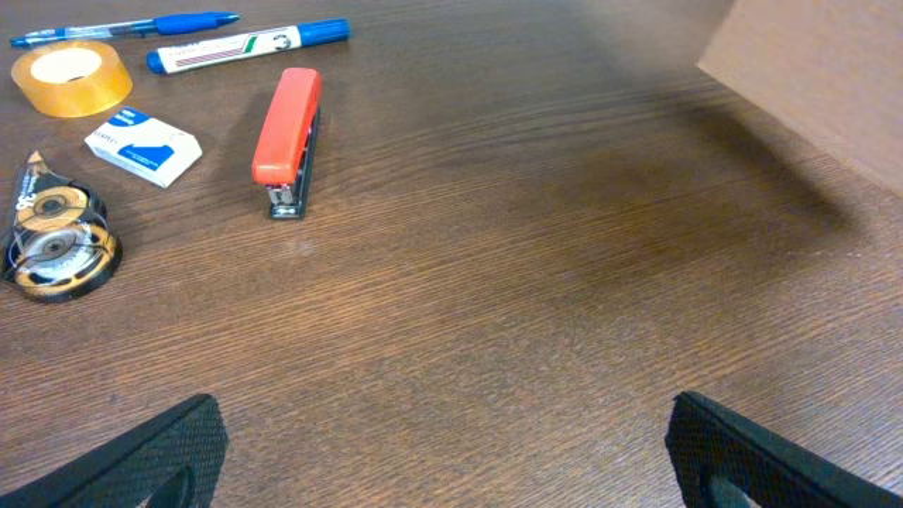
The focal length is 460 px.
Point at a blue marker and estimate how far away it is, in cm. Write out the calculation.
Location: (177, 58)
Endpoints: (149, 64), (349, 28)
Span in the image = √((349 − 149)² + (64 − 28)²) = 203 px
Physical span ≈ 13.7 cm
Depth = focal length × physical span / span in the image = 460 × 13.7 / 203 = 31.0 cm
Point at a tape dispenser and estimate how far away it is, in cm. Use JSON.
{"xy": [61, 244], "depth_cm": 21.2}
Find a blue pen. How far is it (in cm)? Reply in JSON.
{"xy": [179, 23], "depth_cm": 32.9}
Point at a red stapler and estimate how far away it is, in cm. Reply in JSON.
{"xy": [284, 155], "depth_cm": 22.1}
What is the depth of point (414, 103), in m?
0.32
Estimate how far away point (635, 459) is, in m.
0.20
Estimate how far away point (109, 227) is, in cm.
23.1
